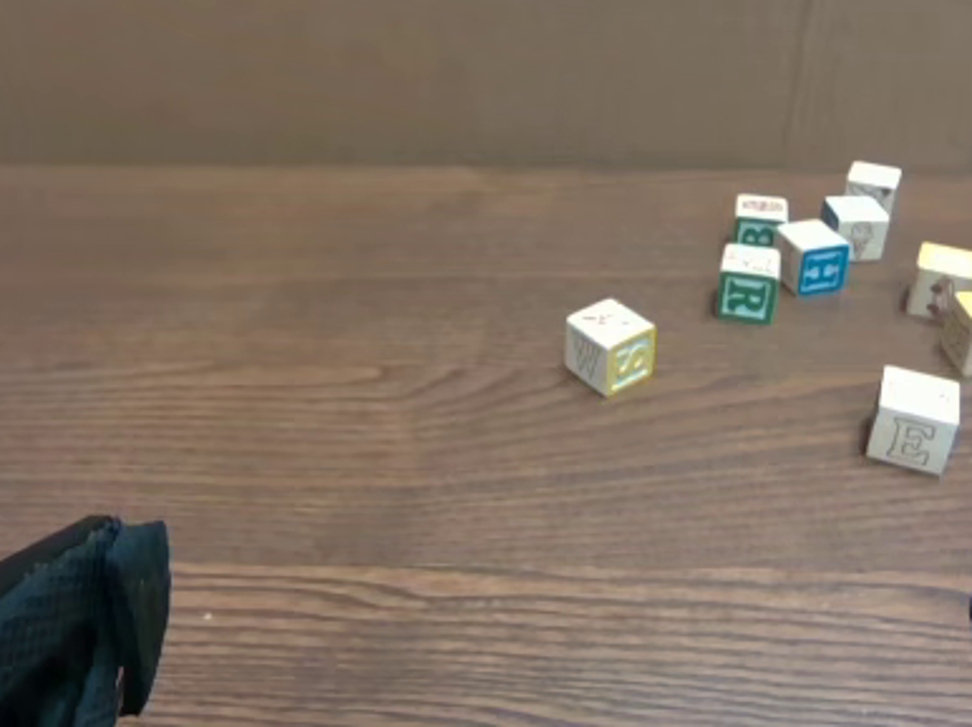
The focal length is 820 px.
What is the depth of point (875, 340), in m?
0.42
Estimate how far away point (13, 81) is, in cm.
66.3
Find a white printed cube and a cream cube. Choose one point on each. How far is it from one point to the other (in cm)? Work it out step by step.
White printed cube: pixel (605, 328), depth ≈ 38.3 cm
Cream cube: pixel (948, 265), depth ≈ 43.1 cm
Offset in the image plane ≈ 18.8 cm
Depth offset = 43.1 - 38.3 = 4.8 cm
Distance = sqrt(offset in the image plane^2 + depth offset^2) = sqrt(18.8^2 + 4.8^2) = 19.4 cm
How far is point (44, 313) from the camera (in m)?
0.45
